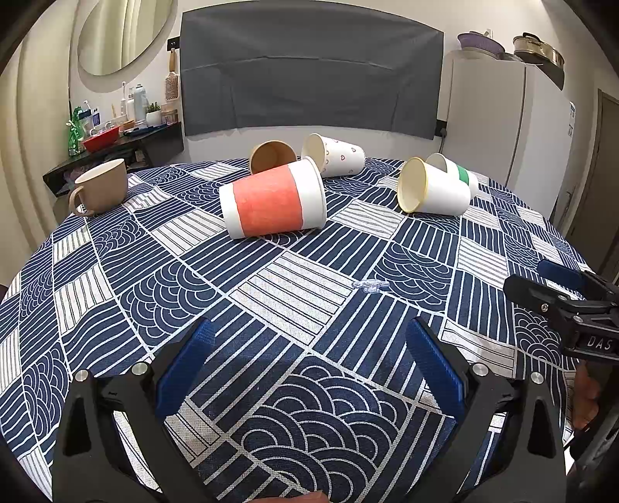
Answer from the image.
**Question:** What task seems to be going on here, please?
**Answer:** Picking up or sorting cups

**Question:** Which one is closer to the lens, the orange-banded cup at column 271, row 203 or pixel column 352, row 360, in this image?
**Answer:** pixel column 352, row 360

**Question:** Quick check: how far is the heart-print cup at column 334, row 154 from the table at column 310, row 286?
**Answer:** 23.4cm

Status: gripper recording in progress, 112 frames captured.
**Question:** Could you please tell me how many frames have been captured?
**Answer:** 112 frames have been captured.

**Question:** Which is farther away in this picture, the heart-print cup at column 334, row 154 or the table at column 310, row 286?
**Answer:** the heart-print cup

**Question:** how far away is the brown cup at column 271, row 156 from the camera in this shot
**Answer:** 33.5cm

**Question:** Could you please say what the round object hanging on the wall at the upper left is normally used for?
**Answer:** It is normally used for looking at one's reflection.

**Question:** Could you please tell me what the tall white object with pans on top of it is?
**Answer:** It appears to be a refrigerator.

